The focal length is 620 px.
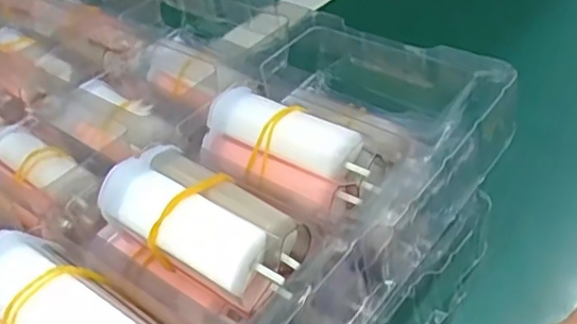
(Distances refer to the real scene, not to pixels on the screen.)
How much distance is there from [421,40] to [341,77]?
82.2 cm

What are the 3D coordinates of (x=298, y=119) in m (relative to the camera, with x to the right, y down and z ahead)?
(0.003, -0.016, 0.226)

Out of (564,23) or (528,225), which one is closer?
(564,23)

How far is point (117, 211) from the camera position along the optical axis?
8.12 inches

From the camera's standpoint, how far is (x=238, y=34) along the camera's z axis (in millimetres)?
356

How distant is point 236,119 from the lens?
23.9 cm

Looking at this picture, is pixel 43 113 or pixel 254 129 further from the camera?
pixel 43 113

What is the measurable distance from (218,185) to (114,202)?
0.035m

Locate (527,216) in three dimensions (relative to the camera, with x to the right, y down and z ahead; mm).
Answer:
(621, 141, 1610)

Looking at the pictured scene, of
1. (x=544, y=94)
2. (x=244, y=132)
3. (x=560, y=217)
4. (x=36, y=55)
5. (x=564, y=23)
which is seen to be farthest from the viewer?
(x=560, y=217)

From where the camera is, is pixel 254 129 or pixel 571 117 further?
pixel 571 117

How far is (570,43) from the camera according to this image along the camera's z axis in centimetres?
122.9

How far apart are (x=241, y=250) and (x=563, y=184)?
1523 millimetres

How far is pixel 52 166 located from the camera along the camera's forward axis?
0.914 ft

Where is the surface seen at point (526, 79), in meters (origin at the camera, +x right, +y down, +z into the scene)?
(0.507, -0.177, 1.317)

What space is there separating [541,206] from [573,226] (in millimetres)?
98

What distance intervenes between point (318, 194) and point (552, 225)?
156.1cm

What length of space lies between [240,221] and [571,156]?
57.49 inches

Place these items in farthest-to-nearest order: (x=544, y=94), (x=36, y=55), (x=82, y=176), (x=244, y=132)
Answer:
(x=544, y=94)
(x=36, y=55)
(x=82, y=176)
(x=244, y=132)

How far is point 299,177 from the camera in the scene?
0.727ft

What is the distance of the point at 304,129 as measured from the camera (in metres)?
0.224

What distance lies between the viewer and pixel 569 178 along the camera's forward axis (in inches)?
60.40

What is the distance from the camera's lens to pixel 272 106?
0.239 metres
